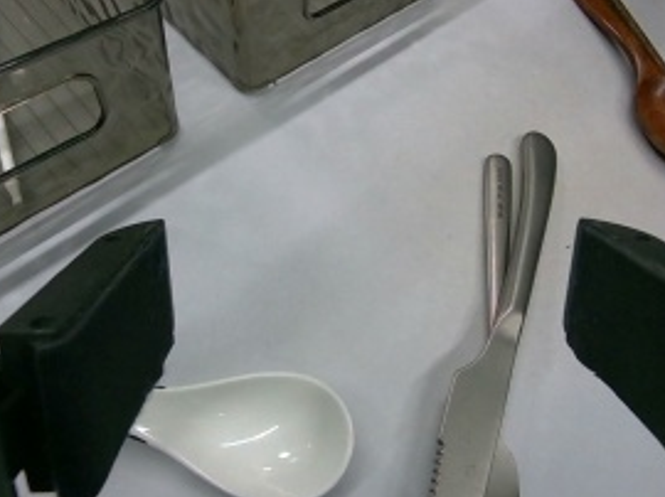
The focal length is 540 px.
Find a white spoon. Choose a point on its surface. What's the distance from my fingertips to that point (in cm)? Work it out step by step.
Where the fingertips would meet: at (372, 248), depth ≈ 11.4 cm
White spoon: at (249, 439), depth ≈ 18.8 cm
Ahead = object depth - fingertip depth = 18.8 - 11.4 = 7.4 cm
Right of the fingertips ≈ -3.7 cm
Down from the fingertips ≈ 7.2 cm
Straight-line distance = √(ahead² + right² + down²) = √(7.4² + (-3.7)² + 7.2²) = 11.0 cm
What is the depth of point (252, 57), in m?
0.250
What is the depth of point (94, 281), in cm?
7.6
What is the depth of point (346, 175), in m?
0.251
